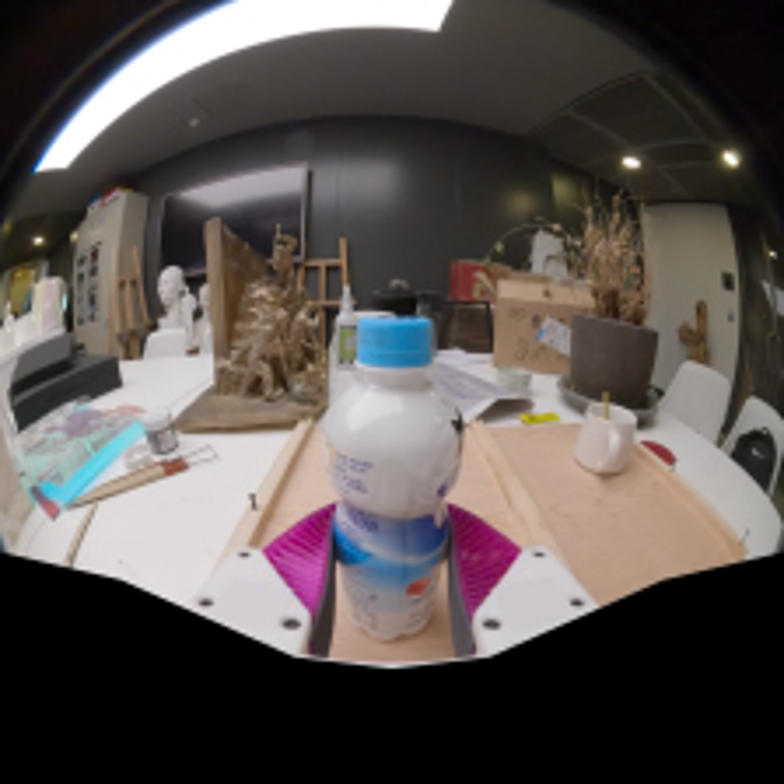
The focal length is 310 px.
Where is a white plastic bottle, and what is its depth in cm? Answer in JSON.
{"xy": [393, 474], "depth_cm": 9.8}
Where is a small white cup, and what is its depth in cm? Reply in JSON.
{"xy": [607, 442], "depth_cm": 32.6}
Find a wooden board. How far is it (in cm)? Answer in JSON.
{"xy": [596, 509], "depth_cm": 27.8}
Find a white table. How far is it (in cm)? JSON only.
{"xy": [159, 526], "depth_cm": 23.0}
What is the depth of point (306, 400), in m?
0.51
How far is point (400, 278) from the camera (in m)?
2.41
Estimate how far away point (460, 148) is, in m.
2.09
